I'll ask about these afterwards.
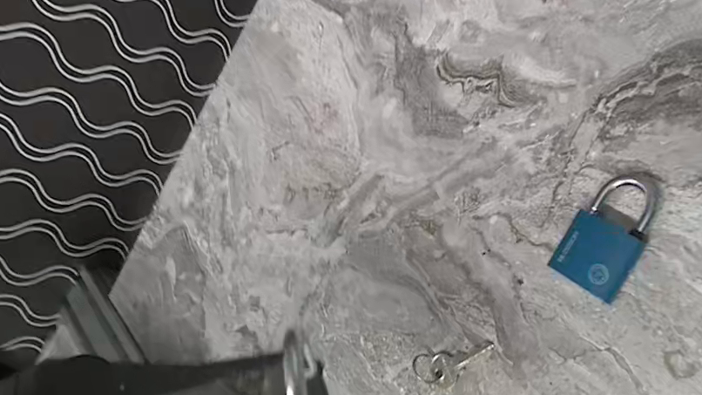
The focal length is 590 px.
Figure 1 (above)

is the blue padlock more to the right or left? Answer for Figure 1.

right

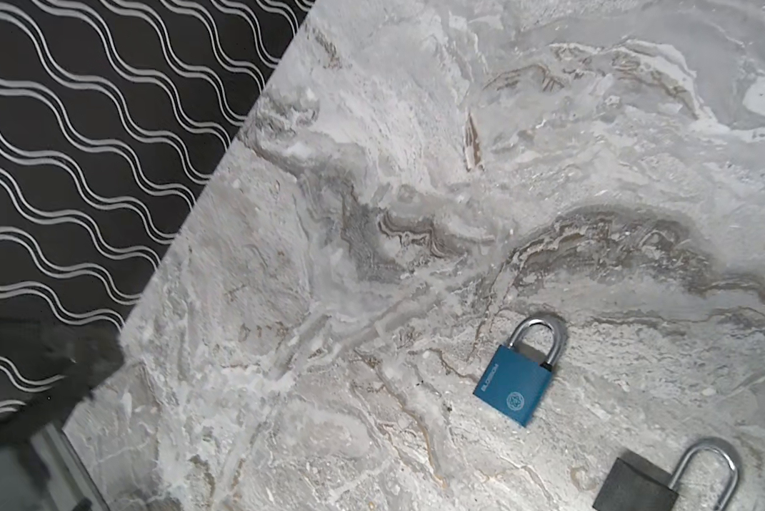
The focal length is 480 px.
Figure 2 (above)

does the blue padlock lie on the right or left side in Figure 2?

right

